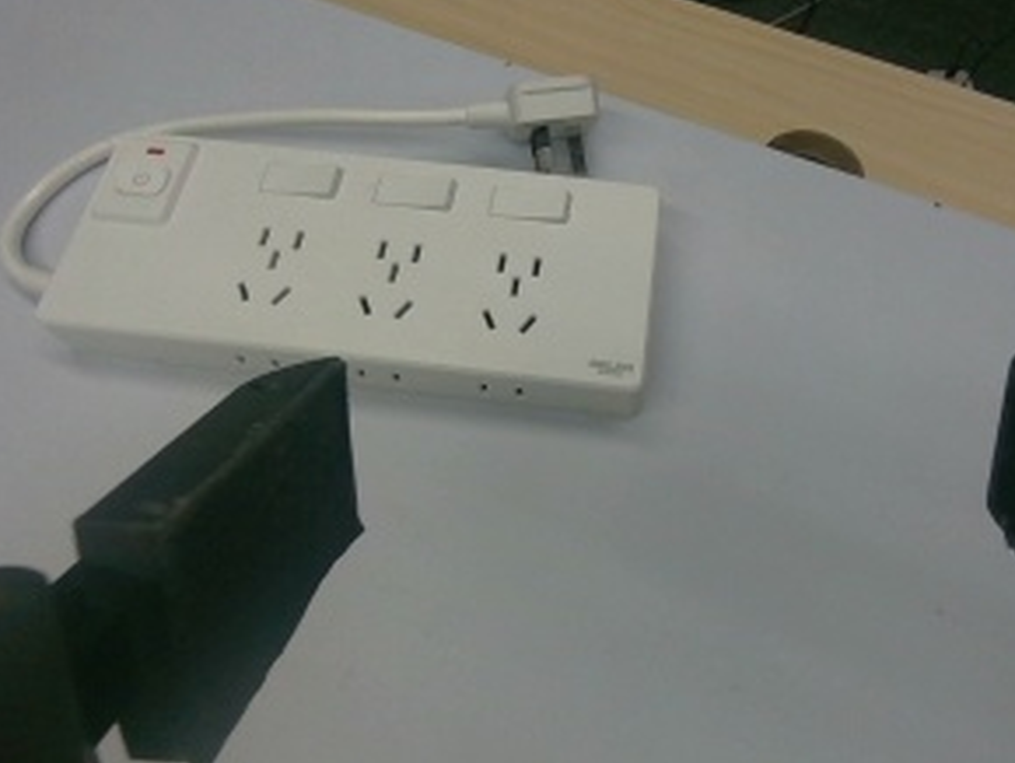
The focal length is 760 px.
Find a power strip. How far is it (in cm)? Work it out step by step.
Position in the image: (260, 257)
Opposite edges: (75, 238), (649, 302)
Apparent span = √((649 − 75)² + (302 − 238)²) = 578 px
Real span ≈ 20.9 cm
Distance = focal length × real span / apparent span = 760 × 20.9 / 578 = 27.5 cm
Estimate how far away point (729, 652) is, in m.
0.240
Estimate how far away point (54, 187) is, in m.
0.308
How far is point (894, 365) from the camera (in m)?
0.285
